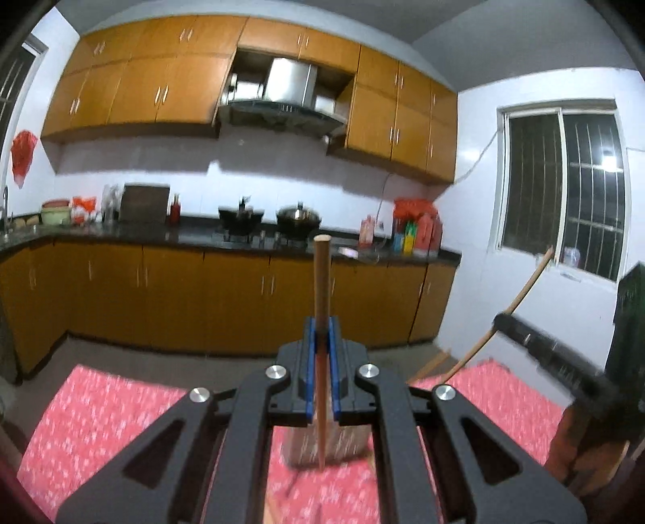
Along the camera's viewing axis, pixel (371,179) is 2.11 metres out.
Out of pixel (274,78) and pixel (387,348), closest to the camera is pixel (274,78).
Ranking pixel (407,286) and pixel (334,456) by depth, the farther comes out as pixel (407,286).
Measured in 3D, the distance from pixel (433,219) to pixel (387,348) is 1.19 metres.
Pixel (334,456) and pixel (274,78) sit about 1.94 metres from each other.
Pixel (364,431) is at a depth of 0.30 metres.
